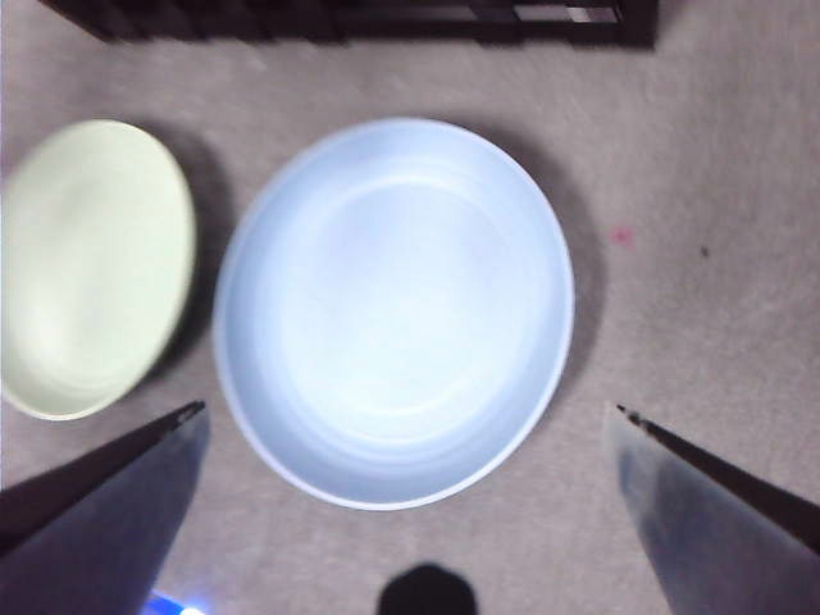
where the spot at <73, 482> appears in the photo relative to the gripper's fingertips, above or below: below
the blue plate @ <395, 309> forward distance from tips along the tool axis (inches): 7.1
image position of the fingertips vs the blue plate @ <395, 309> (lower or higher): lower
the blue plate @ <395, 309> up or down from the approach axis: down
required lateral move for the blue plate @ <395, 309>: left
